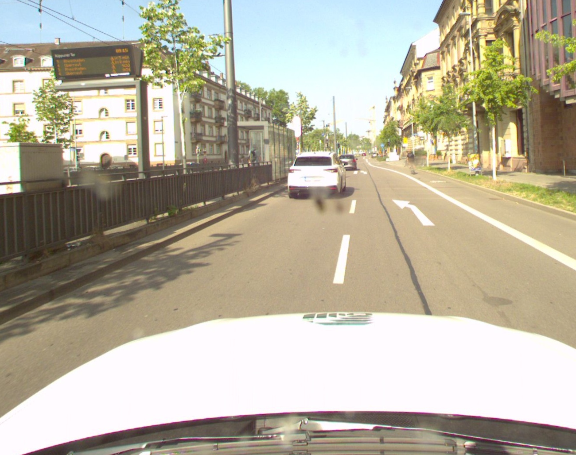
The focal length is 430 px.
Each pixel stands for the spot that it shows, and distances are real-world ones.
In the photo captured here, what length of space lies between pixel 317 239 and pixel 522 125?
65.6 ft

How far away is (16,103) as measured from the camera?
61393 mm

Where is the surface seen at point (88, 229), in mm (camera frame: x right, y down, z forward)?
(-2867, -18, 6721)

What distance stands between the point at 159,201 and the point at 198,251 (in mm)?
2092

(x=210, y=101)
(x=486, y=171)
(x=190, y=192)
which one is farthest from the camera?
(x=210, y=101)

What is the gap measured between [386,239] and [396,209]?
4.17 m

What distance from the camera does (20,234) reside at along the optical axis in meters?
5.42

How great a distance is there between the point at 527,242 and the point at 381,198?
23.4 feet

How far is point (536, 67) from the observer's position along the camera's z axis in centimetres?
1609

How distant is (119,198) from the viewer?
738 centimetres

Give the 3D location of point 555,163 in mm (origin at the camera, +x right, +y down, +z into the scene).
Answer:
(13157, -3003, 19695)

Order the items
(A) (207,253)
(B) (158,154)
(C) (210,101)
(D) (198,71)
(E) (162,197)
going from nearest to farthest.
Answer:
(A) (207,253) < (E) (162,197) < (D) (198,71) < (B) (158,154) < (C) (210,101)

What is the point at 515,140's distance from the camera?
23.3 meters

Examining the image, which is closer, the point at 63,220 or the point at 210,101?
the point at 63,220

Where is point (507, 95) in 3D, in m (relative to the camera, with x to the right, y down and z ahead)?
(9.53, -5.58, 17.14)

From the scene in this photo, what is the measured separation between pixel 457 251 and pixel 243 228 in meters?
4.42

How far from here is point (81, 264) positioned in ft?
19.9

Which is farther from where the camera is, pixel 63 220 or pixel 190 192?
pixel 190 192

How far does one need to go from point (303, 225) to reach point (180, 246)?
2.69m

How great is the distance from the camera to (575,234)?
737cm

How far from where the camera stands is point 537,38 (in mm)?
8798

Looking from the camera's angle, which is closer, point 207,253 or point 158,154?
point 207,253

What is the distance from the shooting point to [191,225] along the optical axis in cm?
903
